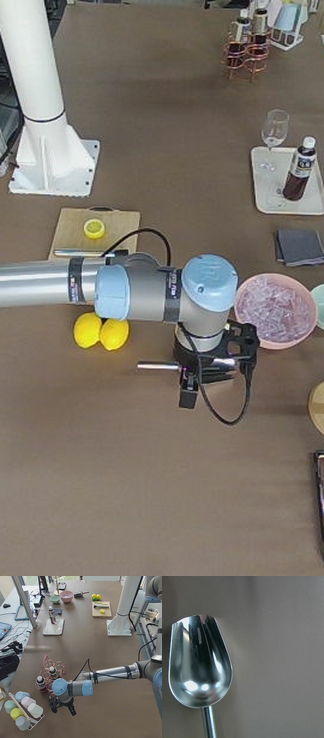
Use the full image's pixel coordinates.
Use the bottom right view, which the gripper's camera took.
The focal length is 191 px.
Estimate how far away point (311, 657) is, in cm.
34.3
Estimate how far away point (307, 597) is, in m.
0.337
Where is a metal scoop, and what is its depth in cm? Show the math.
Location: (199, 663)
Edges: (168, 676), (231, 676)
Apparent span = 231 - 168 = 63 px
Real span ≈ 9.6 cm
Depth = focal length × real span / apparent span = 191 × 9.6 / 63 = 29.1 cm
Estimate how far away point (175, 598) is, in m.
0.323
